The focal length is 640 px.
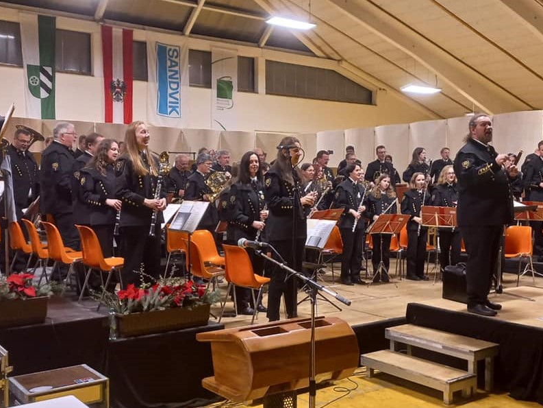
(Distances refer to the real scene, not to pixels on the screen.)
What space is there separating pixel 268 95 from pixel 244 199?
11974 mm

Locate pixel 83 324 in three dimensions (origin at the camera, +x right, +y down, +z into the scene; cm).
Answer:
(-125, 80, 427)

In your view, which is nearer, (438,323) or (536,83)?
(438,323)

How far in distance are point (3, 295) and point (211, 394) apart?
5.23 feet

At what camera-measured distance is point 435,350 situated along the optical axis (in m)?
5.04

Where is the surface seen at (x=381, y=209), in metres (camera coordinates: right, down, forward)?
(1.58, 0.08, 9.10)

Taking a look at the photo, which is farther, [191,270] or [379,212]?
[379,212]

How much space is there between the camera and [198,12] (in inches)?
608

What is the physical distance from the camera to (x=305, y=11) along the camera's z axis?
15.7 metres

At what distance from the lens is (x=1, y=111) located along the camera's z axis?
1406 cm

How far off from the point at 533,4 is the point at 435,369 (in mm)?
9101

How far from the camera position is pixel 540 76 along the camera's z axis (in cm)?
1470

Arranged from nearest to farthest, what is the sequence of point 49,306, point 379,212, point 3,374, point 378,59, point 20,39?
point 3,374, point 49,306, point 379,212, point 20,39, point 378,59

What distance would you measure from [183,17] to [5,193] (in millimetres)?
10831

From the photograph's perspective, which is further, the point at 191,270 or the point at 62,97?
the point at 62,97

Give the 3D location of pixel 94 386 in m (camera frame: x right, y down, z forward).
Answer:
(-0.92, 0.95, 3.33)

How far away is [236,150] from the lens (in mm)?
15689

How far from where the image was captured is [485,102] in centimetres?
1615

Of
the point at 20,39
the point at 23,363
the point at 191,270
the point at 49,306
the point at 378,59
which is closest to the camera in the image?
the point at 23,363

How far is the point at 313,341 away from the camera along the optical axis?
10.0ft

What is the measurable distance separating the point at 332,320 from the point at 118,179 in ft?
8.80

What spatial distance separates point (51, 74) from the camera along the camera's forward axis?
1448 cm

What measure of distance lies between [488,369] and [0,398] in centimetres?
345
